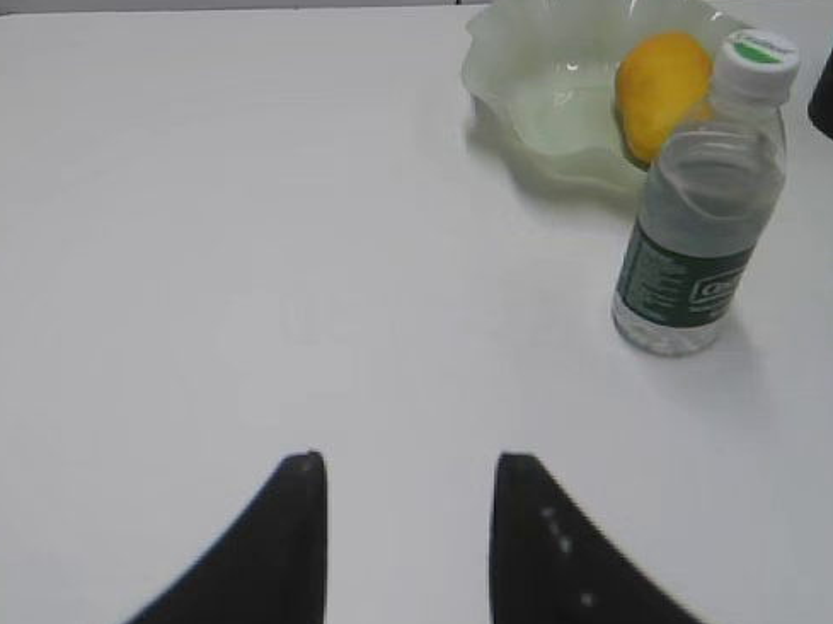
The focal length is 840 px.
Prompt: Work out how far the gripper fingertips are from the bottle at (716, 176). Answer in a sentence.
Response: Right now, the bottle at (716, 176) is 29.5 cm from the gripper tips.

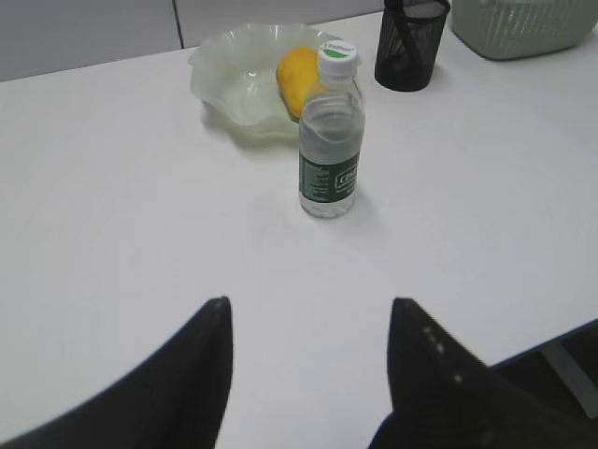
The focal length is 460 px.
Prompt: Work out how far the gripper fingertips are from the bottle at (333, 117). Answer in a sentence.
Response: Right now, the bottle at (333, 117) is 28.1 cm from the gripper tips.

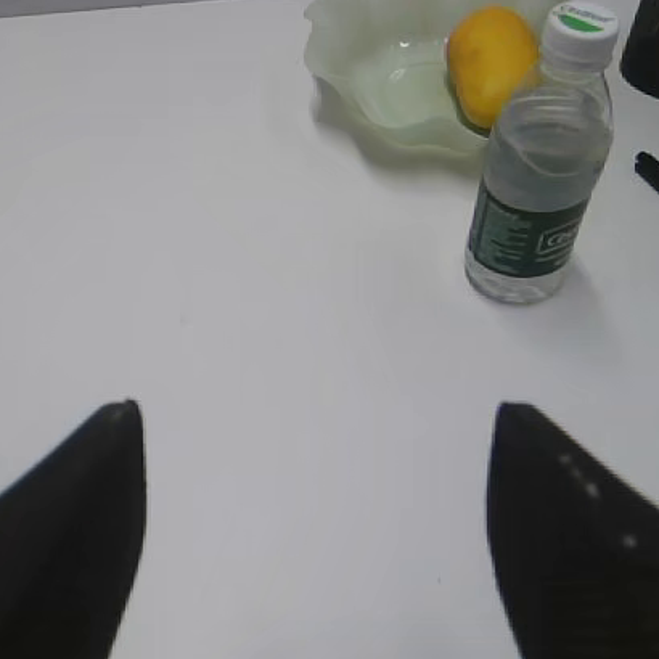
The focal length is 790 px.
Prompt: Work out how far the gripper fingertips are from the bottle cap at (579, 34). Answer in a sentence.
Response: Right now, the bottle cap at (579, 34) is 28.6 cm from the gripper tips.

